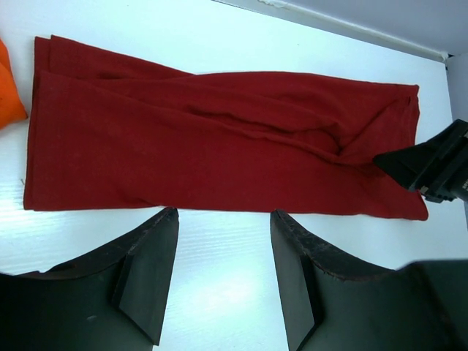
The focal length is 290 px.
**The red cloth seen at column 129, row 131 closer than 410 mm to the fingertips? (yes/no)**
Yes

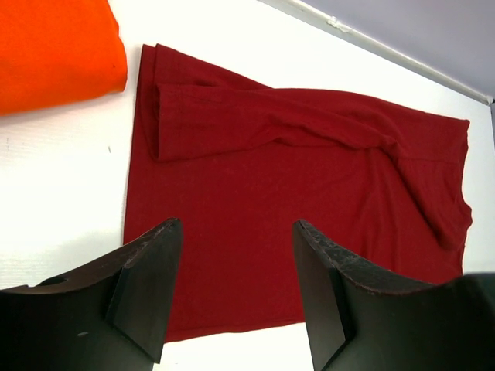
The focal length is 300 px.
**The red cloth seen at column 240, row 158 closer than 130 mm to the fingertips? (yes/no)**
No

